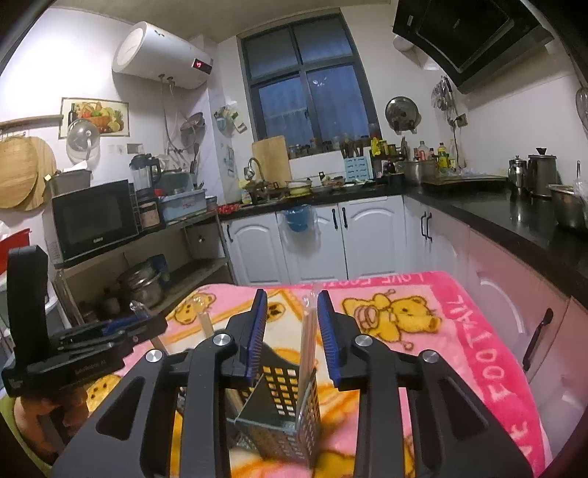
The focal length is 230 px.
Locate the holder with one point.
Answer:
[290, 419]

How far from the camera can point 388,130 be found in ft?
5.219

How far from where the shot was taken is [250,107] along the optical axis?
1.882 m

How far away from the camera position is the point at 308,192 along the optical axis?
1601 millimetres

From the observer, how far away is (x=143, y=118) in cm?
123.8

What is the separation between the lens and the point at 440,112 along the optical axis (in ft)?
4.216

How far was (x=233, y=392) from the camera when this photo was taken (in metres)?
0.208

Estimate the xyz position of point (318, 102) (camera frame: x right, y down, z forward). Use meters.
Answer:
(0.245, -1.289, 1.796)

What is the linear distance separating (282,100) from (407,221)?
1632 millimetres

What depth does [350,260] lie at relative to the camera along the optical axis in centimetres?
144.3

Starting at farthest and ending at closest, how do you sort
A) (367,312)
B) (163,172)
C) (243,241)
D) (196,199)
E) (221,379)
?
1. (243,241)
2. (196,199)
3. (163,172)
4. (367,312)
5. (221,379)

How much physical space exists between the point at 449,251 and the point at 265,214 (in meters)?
1.144

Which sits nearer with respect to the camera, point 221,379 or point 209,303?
point 221,379

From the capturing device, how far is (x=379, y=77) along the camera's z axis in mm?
1463

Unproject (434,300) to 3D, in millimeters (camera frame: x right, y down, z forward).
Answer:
(321, 133, 423)

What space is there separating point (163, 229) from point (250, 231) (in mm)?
627

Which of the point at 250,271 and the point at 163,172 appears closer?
the point at 163,172

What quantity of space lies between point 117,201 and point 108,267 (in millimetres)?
535
